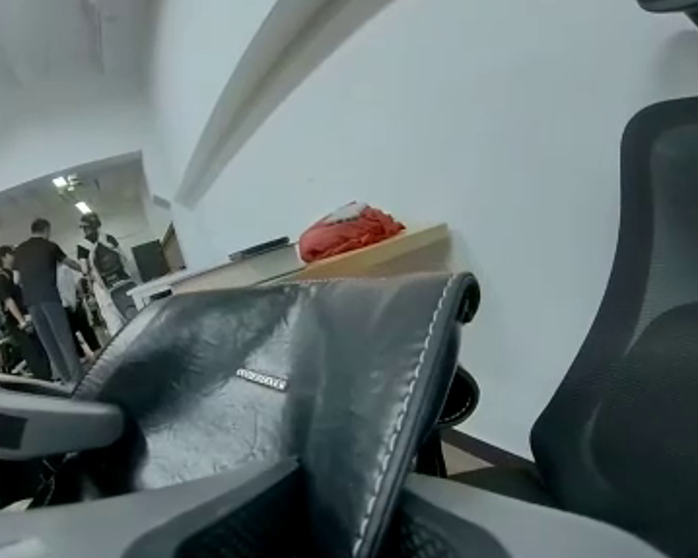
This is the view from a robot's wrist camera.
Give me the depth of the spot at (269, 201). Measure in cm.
About 137.0 cm.
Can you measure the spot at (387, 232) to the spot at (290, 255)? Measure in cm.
I get 22.7 cm.
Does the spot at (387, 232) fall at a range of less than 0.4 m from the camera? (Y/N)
N
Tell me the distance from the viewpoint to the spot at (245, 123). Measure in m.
Its depth is about 1.335 m.
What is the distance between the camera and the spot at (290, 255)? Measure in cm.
I'd estimate 47.3 cm.
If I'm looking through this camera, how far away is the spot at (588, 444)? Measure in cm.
Roughly 26.7 cm.
